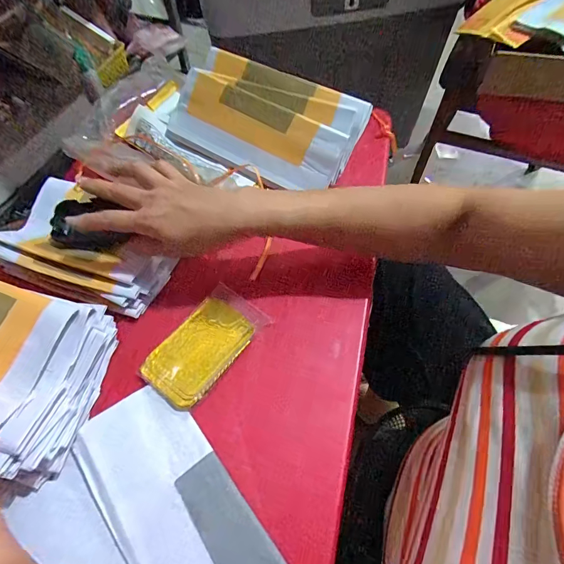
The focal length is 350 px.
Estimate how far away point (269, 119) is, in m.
0.453
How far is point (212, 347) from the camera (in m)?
0.347
